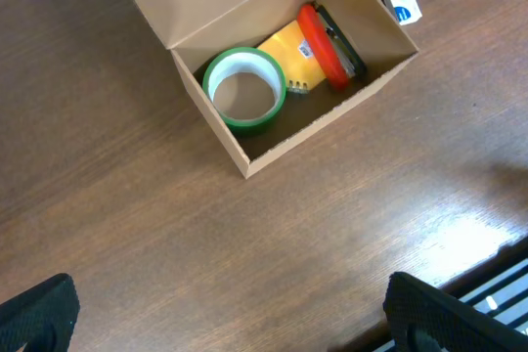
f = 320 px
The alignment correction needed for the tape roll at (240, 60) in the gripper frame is 0.5 cm right and 3.3 cm up.
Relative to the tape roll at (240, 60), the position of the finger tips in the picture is lower.
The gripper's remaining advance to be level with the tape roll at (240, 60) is 30.7 cm.
